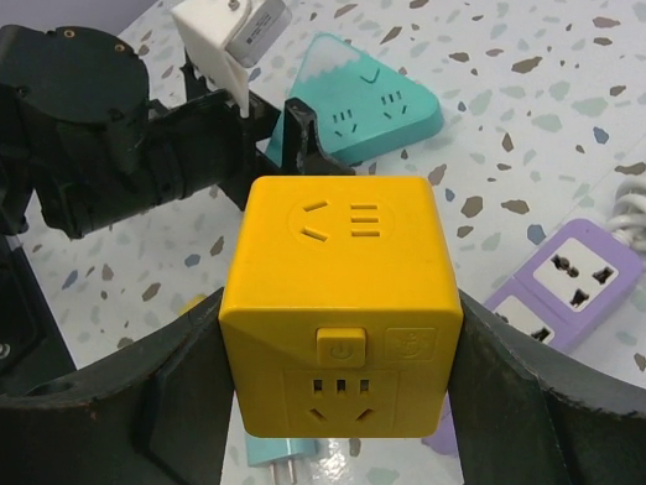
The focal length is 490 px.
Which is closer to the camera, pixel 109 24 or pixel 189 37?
pixel 189 37

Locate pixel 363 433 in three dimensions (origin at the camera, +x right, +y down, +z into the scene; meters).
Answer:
(0.012, 0.056, 0.143)

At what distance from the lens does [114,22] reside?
68.3 centimetres

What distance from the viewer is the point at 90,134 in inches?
8.87

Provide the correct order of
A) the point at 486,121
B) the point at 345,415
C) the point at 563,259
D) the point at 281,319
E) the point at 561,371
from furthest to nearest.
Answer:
the point at 486,121 → the point at 563,259 → the point at 345,415 → the point at 281,319 → the point at 561,371

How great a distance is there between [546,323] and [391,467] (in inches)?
5.06

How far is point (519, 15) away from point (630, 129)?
15.3cm

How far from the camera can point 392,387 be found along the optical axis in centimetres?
12.8

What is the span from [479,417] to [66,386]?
8.0 centimetres

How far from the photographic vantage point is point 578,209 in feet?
1.06

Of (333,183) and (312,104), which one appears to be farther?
(312,104)

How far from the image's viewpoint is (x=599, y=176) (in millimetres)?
329

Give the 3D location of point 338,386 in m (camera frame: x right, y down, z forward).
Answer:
(0.004, 0.038, 0.129)

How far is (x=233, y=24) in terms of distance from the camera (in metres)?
0.26

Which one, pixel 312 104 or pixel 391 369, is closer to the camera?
pixel 391 369

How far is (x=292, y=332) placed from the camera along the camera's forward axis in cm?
11.6

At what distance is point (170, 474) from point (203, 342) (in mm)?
28

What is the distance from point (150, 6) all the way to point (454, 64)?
486 mm

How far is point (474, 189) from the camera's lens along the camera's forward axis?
360 millimetres

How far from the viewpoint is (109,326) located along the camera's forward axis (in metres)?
0.43

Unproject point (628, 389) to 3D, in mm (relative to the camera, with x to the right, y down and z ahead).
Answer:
(47, 23, 72)

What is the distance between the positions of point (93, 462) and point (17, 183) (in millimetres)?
254

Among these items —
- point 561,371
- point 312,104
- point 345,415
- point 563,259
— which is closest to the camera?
point 561,371
